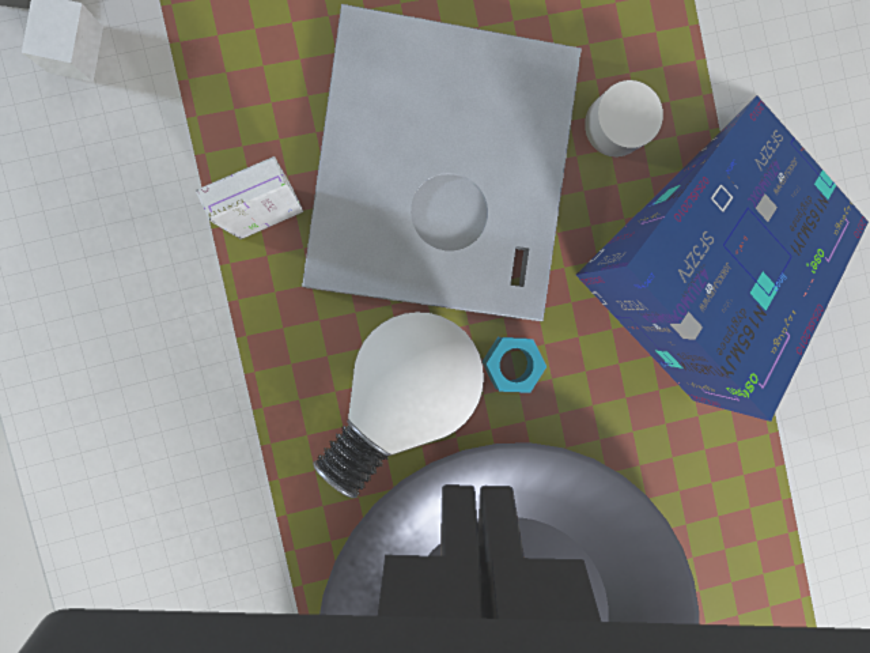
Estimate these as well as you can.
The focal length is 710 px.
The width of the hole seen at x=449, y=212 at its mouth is 3.7 centimeters.
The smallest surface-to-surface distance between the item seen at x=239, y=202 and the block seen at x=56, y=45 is 8.7 centimeters.
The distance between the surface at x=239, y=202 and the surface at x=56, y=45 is 12.1 centimeters.
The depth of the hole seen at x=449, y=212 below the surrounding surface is 0.4 centimeters.
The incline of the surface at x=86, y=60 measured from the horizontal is 90 degrees.
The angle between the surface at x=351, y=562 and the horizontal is 24 degrees.
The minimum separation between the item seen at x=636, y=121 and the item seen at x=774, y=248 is 2.4 centimeters.
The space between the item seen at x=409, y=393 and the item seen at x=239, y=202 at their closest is 6.5 centimeters.
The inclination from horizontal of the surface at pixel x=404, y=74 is 0 degrees.
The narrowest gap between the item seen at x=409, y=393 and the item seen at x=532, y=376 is 0.8 centimeters.
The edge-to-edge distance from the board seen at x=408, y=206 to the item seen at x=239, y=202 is 0.5 centimeters.
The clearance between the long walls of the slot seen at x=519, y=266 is 0.7 centimeters.
